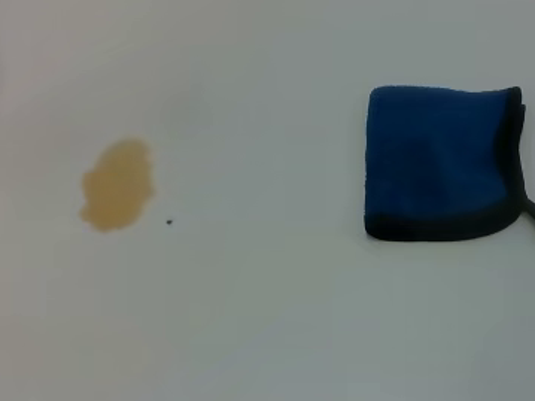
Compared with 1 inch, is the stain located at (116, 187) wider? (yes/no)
yes
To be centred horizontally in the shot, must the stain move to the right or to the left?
right
